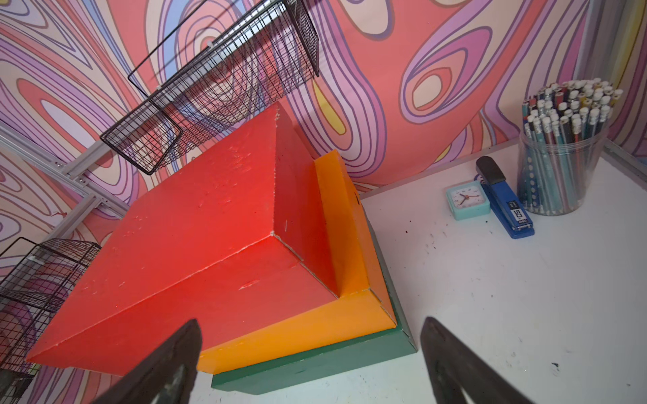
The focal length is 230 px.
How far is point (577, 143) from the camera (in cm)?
29.2
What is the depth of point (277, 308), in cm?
23.8
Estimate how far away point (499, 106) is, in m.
0.476
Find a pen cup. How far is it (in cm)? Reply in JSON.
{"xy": [556, 167], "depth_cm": 32.4}
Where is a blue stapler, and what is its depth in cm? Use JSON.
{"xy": [513, 216], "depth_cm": 38.6}
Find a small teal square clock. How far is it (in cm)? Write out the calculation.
Position in the image: (468, 201)
Edge pixels: (464, 184), (472, 217)
Size in pixels = sqrt((472 - 464)^2 + (217 - 184)^2) = 34 px
Actual size: about 6.9 cm
Depth = focal length * actual size / size in pixels = 230 * 6.9 / 34 = 46.7 cm
